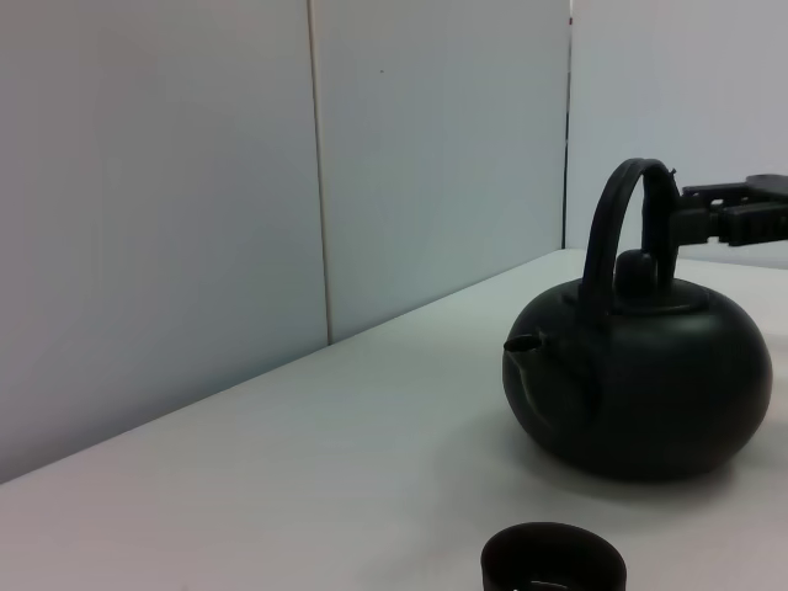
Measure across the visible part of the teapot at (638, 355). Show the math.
Physical size ≈ 16.1 cm
Endpoints: (625, 481), (660, 161)
Apparent size = sqrt((660 - 625)^2 + (481 - 161)^2) = 322 px
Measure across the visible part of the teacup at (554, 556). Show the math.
Physical size ≈ 4.9 cm
Endpoints: (482, 556), (621, 556)
Apparent size = 621 - 482 = 139 px
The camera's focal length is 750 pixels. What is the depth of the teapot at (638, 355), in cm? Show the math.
Depth = focal length * physical size / apparent size = 750 * 16.1 / 322 = 37.5 cm
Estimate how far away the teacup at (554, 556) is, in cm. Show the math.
Depth = focal length * physical size / apparent size = 750 * 4.9 / 139 = 26.4 cm
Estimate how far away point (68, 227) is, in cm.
42.6
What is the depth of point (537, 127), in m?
0.794
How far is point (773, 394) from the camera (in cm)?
46.7
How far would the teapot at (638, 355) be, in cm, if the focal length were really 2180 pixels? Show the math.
Depth = focal length * physical size / apparent size = 2180 * 16.1 / 322 = 109.0 cm
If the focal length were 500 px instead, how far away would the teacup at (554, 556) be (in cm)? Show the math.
Depth = focal length * physical size / apparent size = 500 * 4.9 / 139 = 17.6 cm
